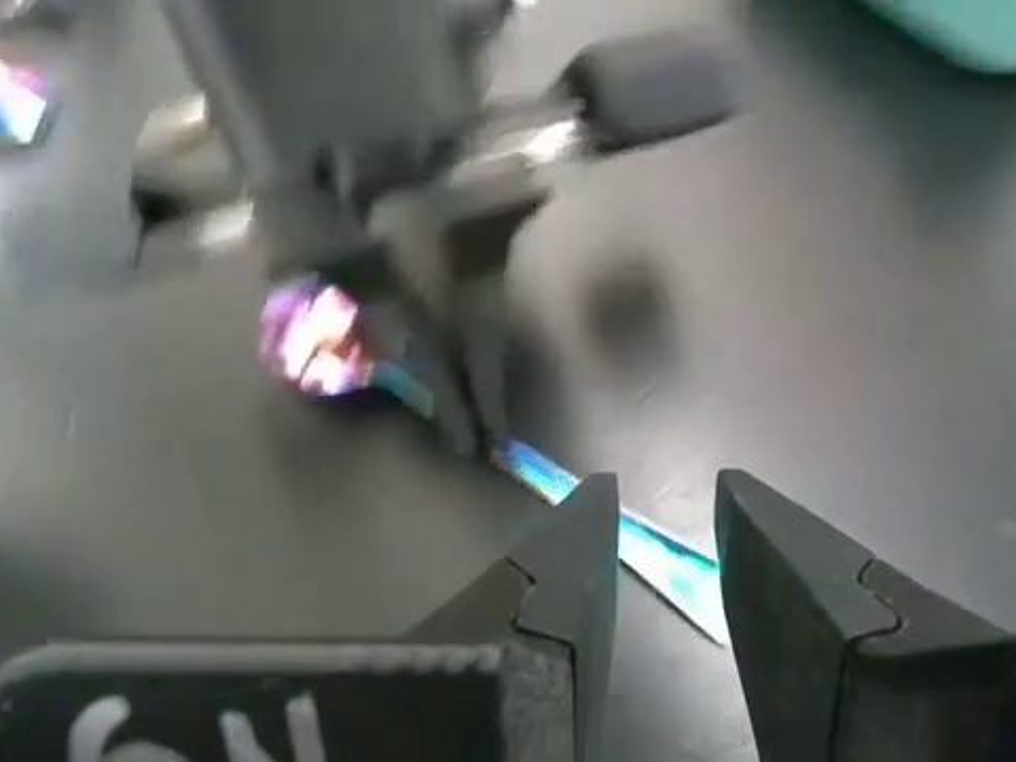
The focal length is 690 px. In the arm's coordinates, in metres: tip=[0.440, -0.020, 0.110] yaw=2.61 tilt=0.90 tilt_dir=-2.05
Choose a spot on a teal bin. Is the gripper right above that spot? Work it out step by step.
Teal bin: at (1000, 34)
Going straight down, the gripper lands at: (659, 635)
Error right in the picture ≈ 0.151 m
Error up in the picture ≈ 0.232 m
Picture right, in the arm's axes = (cos(yaw), sin(yaw)) = (cos(2.61), sin(2.61)) = (-0.862, 0.507)
Picture up, in the arm's axes = (-sin(yaw), cos(yaw)) = (-0.507, -0.862)
Move = error right × picture right + error up × picture up = 0.151 × (-0.862, 0.507) + 0.232 × (-0.507, -0.862) = (-0.248, -0.123) m
Goal = tip + move = (0.440, -0.020) + (-0.248, -0.123) = (0.192, -0.143) m
Distance to move = √((-0.248)² + (-0.123)²) = 0.277 m
Lined up (within 0.02 m)? 0.277 ≥ 0.02, so no
